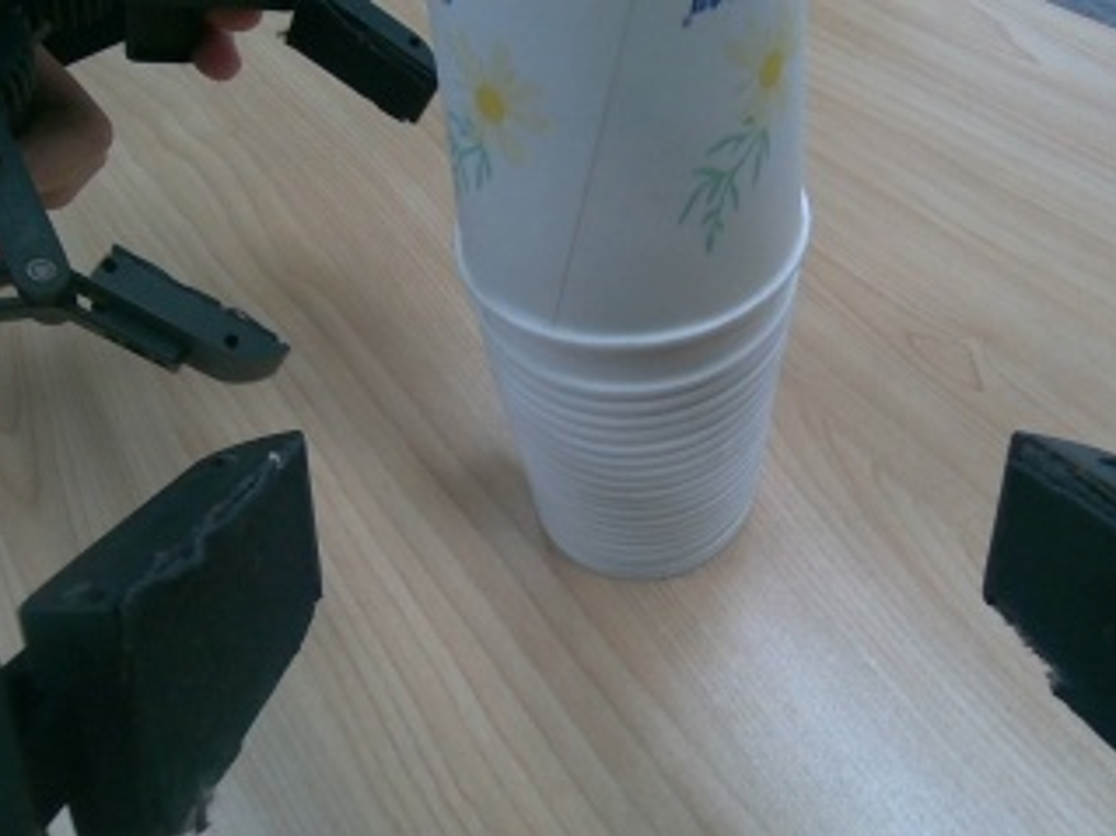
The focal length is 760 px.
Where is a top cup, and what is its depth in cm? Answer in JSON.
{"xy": [624, 99], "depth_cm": 10.8}
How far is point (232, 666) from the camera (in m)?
0.073
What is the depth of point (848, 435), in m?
0.253
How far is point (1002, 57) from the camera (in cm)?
35.5
